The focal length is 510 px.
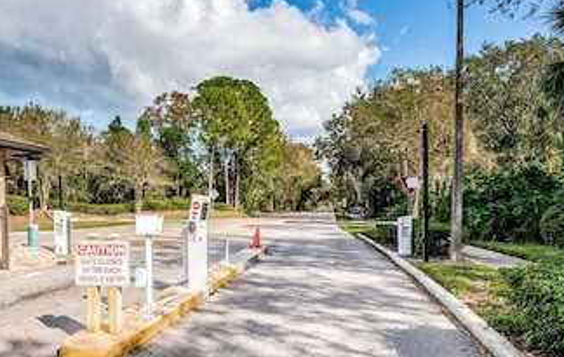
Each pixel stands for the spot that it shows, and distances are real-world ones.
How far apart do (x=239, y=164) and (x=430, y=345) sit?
48.7 meters

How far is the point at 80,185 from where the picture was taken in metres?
41.1

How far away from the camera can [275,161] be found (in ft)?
176

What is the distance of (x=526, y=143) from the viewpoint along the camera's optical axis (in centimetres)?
3350

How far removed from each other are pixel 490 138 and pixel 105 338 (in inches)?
1356

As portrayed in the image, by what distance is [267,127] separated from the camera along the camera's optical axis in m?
52.5

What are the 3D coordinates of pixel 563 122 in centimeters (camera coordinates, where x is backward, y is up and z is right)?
(-1664, 158, 831)

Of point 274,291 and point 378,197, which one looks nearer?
point 274,291

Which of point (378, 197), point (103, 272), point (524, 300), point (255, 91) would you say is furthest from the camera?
point (255, 91)

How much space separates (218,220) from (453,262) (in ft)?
90.2

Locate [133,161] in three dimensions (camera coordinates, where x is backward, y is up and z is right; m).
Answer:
(-36.91, 1.25, -11.19)

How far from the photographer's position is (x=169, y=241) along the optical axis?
17912 mm

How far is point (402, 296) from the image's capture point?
825 centimetres

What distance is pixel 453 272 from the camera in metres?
10.3

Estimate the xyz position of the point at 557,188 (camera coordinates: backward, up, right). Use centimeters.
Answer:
(-1960, -48, 972)

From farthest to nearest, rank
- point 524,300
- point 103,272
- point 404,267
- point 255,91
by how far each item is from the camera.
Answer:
point 255,91, point 404,267, point 524,300, point 103,272

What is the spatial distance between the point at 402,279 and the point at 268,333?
17.3 ft

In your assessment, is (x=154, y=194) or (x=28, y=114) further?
(x=154, y=194)

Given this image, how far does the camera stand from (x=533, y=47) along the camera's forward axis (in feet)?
115

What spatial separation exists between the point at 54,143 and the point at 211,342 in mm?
33340

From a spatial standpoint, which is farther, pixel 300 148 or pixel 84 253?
pixel 300 148

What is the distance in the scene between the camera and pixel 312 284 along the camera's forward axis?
9.00 metres

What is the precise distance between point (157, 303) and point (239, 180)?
159 feet
